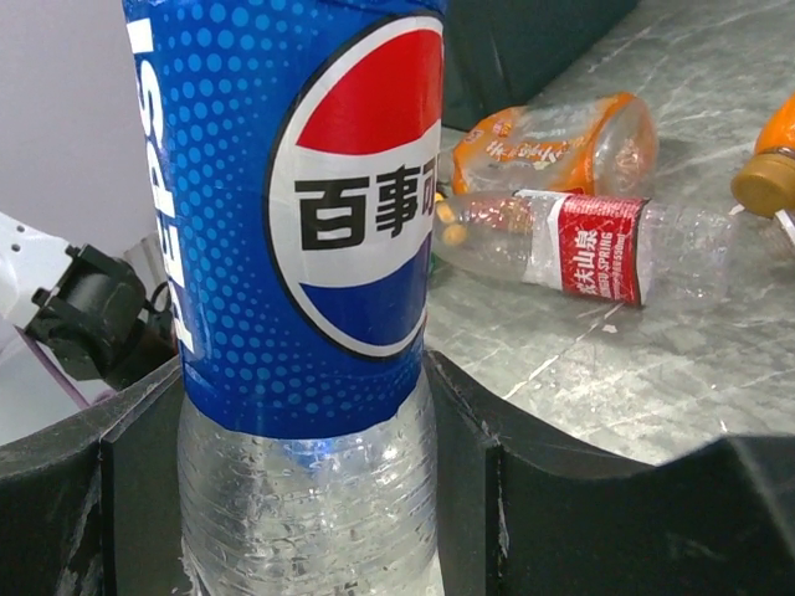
To slide the cap at pixel (770, 185) toward the Pepsi bottle at pixel (292, 86), which way do I push it, left or right, from the camera's view?
Left.
If this photo were rotated 180 degrees, which side would the cap at pixel (770, 185) be on, left or right?
Left.
Would the cap at pixel (770, 185) take up less of the picture if it were relocated to the Pepsi bottle at pixel (292, 86)'s position?
No.
